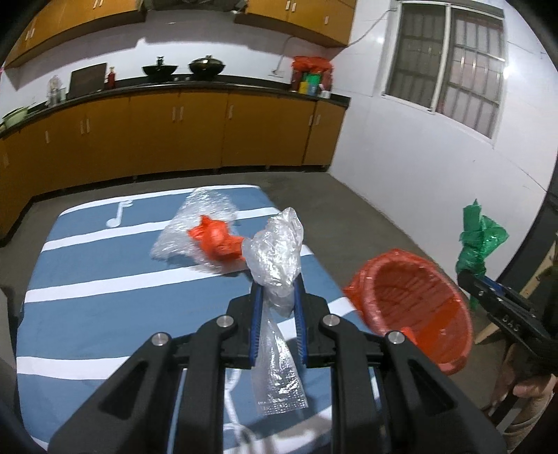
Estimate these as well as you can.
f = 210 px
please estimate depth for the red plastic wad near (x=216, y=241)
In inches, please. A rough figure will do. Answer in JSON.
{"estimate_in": 11}
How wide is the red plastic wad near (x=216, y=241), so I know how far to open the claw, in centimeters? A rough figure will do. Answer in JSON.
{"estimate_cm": 5}
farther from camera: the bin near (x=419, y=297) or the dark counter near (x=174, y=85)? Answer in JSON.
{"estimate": "dark counter"}
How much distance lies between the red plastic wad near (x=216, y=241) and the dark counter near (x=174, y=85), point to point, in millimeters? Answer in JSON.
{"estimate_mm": 1484}
